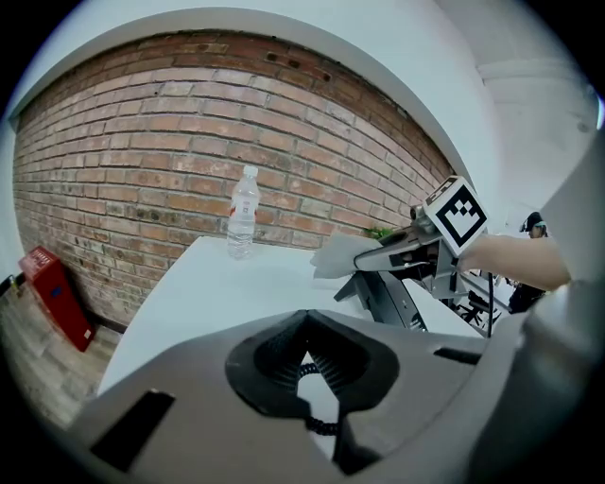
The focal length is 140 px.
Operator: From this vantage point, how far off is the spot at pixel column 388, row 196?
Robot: 22.4in
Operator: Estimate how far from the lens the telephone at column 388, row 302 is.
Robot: 8.3in
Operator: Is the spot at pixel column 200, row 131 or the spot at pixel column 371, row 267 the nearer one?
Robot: the spot at pixel column 371, row 267
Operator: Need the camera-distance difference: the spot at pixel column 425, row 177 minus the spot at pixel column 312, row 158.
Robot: 6.8in
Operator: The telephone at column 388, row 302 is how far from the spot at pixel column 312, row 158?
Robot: 17.5in
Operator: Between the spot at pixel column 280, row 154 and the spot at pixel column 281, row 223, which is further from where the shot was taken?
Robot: the spot at pixel column 281, row 223
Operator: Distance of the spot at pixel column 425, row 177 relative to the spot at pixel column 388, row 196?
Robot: 12.6in
